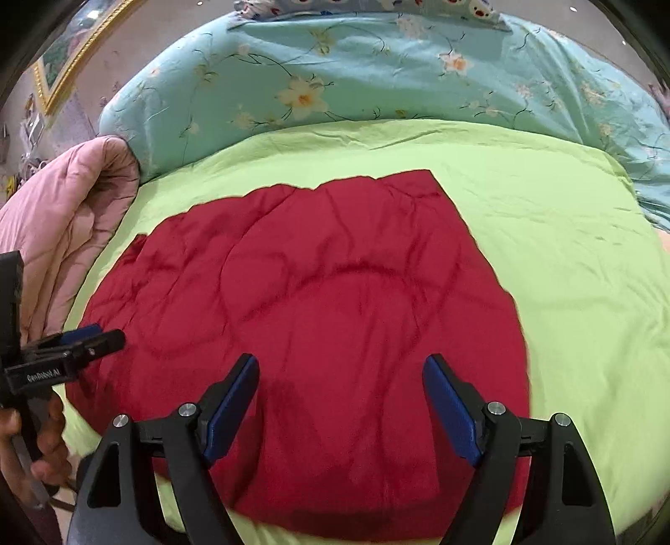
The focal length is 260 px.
Q1. For this image, determine the depth of point (x=503, y=123).
[A] 9.4 inches [B] 15.3 inches [C] 3.6 inches [D] 5.8 inches
A1. B

Q2. For this image, determine the depth of point (x=181, y=184).
[A] 2.2 inches [B] 9.8 inches [C] 4.6 inches [D] 20.6 inches
A2. D

Q3. For this image, determine the depth of point (x=297, y=78).
[A] 24.6 inches [B] 5.5 inches [C] 9.1 inches [D] 14.9 inches
A3. D

Q4. For this image, determine the depth of point (x=292, y=168).
[A] 18.0 inches [B] 31.1 inches
A4. A

Q5. For this image, determine the depth of point (x=387, y=182).
[A] 9.4 inches [B] 13.8 inches
A5. A

Q6. For this image, determine the depth of point (x=543, y=317).
[A] 7.4 inches [B] 5.1 inches [C] 16.0 inches [D] 10.9 inches
A6. A

Q7. How far does the camera sit from point (x=171, y=390)?
[A] 5.2 inches [B] 8.7 inches
A7. A

Q8. What is the true 3D distance from point (x=387, y=182) to point (x=292, y=168)?
[A] 7.7 inches [B] 11.4 inches
A8. B

